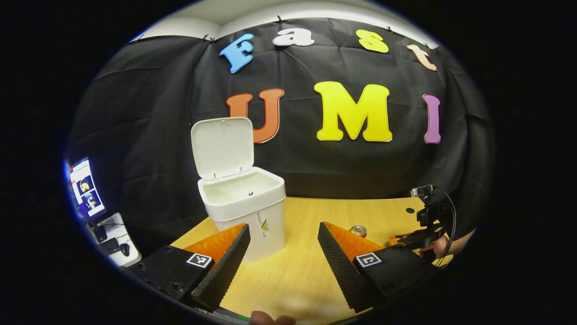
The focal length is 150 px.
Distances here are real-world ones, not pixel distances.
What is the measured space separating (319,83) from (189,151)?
800 mm

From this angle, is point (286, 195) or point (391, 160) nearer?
point (391, 160)

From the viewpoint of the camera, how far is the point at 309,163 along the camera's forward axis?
0.652m

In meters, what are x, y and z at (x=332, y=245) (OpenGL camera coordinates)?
(0.037, -0.073, -0.098)

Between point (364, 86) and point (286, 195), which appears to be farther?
point (286, 195)

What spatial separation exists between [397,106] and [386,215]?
0.572 m

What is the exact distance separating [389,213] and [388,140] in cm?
38.7

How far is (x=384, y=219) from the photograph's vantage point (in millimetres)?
503

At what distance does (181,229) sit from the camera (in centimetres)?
64.2

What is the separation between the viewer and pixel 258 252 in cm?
33.7

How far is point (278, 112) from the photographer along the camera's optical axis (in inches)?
23.90

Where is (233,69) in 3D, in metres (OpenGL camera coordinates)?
(-0.301, 0.611, -0.589)

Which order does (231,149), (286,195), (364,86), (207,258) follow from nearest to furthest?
1. (207,258)
2. (231,149)
3. (364,86)
4. (286,195)

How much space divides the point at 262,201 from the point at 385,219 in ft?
1.841

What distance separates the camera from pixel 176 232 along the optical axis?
60.5 centimetres

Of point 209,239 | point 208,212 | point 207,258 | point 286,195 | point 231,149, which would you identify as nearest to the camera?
point 207,258

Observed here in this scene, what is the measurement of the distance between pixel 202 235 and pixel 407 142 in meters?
0.999

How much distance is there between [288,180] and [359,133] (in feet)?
1.368

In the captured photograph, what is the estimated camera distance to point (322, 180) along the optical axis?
0.671m

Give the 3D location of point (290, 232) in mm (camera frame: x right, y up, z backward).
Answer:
(12, -289, -503)

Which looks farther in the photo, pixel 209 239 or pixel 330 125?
pixel 330 125

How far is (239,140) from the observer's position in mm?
416

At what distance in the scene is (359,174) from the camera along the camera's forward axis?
61.3 cm
